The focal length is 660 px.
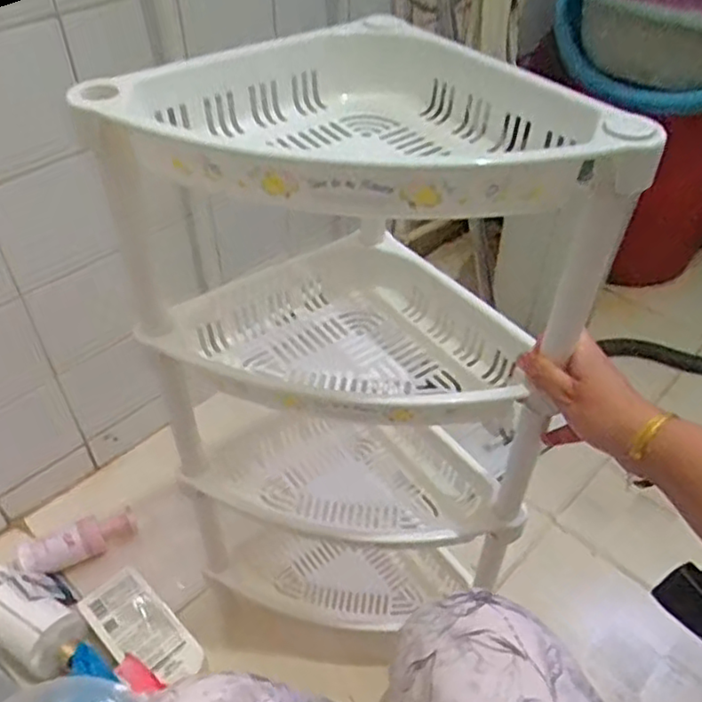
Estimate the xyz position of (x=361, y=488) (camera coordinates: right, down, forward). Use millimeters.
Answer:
(13, 174, 833)

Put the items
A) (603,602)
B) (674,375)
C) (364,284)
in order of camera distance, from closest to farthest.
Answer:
(364,284) < (603,602) < (674,375)

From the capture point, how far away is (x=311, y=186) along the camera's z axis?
0.41 metres

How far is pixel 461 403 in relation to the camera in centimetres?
54.1

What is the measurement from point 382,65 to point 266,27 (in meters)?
0.51

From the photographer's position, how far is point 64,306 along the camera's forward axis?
0.92 meters

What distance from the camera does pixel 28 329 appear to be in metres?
0.91

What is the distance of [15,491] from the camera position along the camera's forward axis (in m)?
1.04

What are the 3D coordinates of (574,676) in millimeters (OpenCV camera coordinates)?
(144, 210, 424)

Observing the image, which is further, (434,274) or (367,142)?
(434,274)

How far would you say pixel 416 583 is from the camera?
926 mm

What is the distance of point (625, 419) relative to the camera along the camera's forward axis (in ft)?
1.58

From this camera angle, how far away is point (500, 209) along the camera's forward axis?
41.7 centimetres

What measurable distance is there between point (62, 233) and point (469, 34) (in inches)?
37.40

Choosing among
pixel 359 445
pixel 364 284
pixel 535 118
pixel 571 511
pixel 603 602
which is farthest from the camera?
pixel 571 511

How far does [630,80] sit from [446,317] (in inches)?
46.01

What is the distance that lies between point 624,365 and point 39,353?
1145 millimetres

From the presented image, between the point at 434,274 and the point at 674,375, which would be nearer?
the point at 434,274

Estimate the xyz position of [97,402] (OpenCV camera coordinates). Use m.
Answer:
(-0.413, 0.083, 1.062)

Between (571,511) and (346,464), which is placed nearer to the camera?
(346,464)

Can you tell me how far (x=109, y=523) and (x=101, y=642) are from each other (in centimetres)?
19.2

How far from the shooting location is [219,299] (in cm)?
64.1

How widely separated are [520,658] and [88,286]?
29.80 inches
